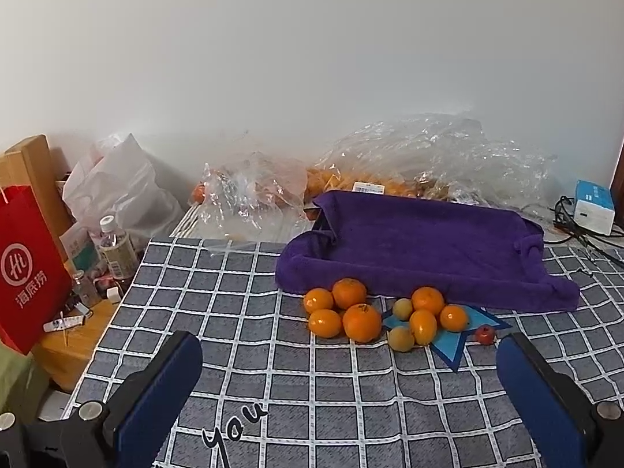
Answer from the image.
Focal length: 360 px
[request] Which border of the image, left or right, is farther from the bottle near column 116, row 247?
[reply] right
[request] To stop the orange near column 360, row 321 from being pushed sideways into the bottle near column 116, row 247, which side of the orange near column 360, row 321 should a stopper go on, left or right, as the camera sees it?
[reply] left
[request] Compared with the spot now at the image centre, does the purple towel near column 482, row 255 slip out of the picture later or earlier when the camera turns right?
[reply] later
